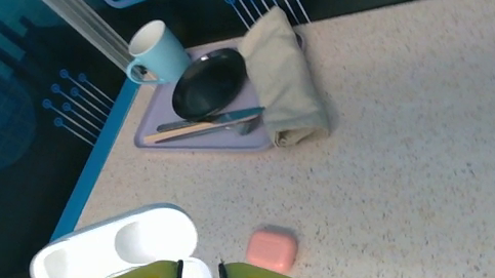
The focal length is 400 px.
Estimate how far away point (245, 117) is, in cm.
61.4
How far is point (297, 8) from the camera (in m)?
0.65
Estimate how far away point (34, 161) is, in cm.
76.5
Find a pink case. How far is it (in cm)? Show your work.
Position in the image: (272, 247)
Endpoints: (248, 243), (295, 256)
Span in pixels = √((295 − 248)² + (256 − 243)²) = 49 px
Actual span ≈ 5.8 cm
Distance = focal length × actual span ÷ span in pixels = 400 × 5.8 ÷ 49 = 47.3 cm
